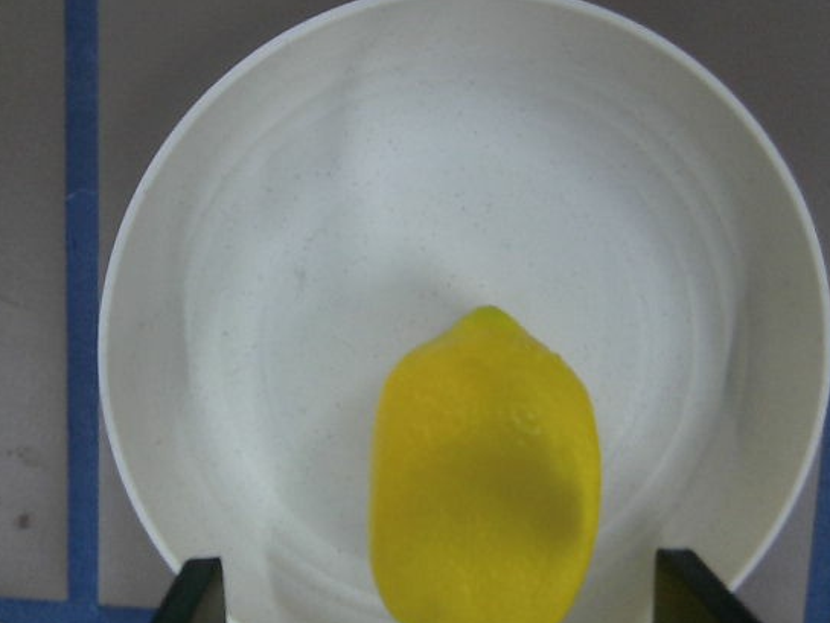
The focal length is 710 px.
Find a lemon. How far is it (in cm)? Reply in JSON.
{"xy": [485, 486], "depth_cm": 16.2}
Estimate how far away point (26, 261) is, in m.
0.213
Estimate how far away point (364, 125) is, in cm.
20.1
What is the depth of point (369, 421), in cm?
21.3
